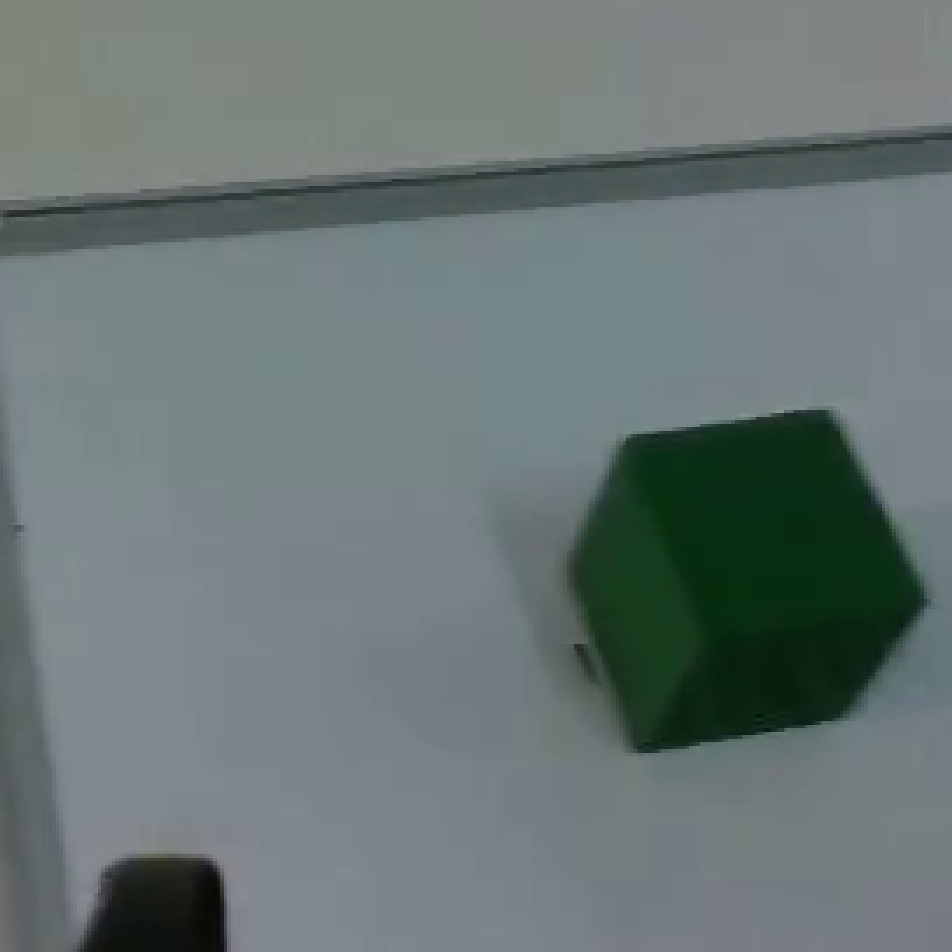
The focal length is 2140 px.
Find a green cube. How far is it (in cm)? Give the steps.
Position in the image: (747, 579)
Endpoints: (579, 605), (903, 548)
Span in the image = √((903 - 579)² + (605 - 548)²) = 329 px
Real span ≈ 7.1 cm
Depth = focal length · real span / span in the image = 2140 · 7.1 / 329 = 46.2 cm
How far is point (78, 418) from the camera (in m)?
0.502
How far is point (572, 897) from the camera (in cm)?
43.7
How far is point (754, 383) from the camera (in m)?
0.528
